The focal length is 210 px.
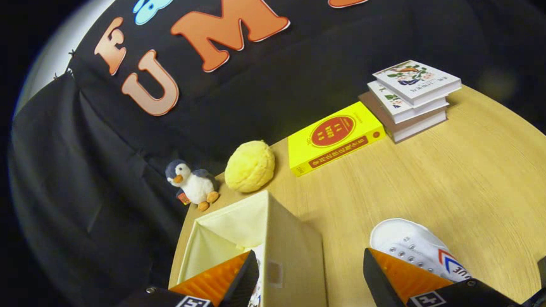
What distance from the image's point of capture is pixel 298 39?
60.2cm

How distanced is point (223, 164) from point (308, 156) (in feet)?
1.996

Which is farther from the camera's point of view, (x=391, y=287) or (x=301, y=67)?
(x=301, y=67)

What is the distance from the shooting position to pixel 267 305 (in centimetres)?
15.0

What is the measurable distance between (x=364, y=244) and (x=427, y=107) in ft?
1.214

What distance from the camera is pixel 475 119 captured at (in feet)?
1.014

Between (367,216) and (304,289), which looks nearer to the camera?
(304,289)

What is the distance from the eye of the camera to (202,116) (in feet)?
2.787

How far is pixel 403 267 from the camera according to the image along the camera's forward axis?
8.6 cm

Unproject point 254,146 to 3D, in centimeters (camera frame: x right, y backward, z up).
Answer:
(-5.4, -60.1, 2.4)

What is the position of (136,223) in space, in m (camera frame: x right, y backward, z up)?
(-0.749, -0.875, -0.396)

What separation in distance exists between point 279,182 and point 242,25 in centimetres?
61.5

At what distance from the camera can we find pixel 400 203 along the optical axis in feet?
1.001

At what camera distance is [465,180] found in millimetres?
246

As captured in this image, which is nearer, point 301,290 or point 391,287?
point 391,287

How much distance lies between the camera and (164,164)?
106.0 cm

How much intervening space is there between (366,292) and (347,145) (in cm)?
37.3
